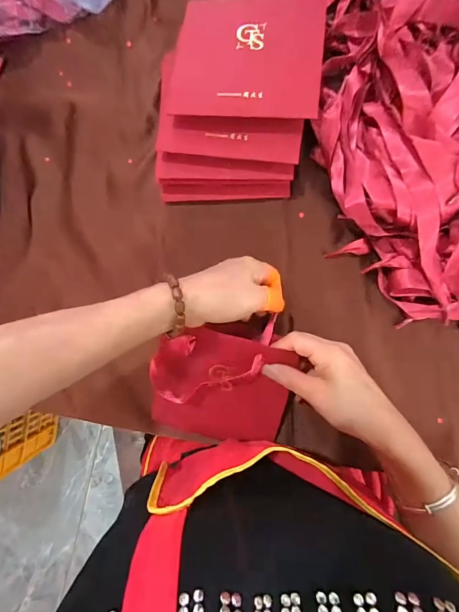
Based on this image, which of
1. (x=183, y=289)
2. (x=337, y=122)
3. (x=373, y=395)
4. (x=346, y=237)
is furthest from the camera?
(x=346, y=237)

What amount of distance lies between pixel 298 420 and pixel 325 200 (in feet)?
0.79

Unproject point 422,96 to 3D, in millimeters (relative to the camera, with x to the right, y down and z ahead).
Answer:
(171, -185, 297)

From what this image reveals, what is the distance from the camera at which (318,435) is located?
13.92 inches

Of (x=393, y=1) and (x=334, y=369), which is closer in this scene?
(x=334, y=369)

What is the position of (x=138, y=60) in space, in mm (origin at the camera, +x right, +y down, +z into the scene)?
(-104, -279, 376)

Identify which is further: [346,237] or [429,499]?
[346,237]

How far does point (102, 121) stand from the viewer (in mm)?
381

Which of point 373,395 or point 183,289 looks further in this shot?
point 373,395

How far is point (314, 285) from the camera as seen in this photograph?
1.182ft

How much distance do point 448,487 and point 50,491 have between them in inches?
43.81

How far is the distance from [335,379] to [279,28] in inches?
13.08

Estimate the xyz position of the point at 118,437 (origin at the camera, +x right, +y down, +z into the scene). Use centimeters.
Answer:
(-21.9, 26.1, 64.1)

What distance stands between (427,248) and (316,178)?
0.13 meters

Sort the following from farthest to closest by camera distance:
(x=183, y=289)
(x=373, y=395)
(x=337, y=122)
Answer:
(x=337, y=122), (x=373, y=395), (x=183, y=289)

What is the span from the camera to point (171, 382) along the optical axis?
13.11 inches

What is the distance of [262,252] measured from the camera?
0.36m

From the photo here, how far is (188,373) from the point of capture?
0.33m

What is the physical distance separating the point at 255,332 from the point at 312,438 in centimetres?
13.6

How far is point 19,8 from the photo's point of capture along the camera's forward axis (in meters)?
0.37

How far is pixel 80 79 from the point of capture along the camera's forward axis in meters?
0.39

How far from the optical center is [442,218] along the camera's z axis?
0.988 ft

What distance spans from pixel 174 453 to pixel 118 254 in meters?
0.25
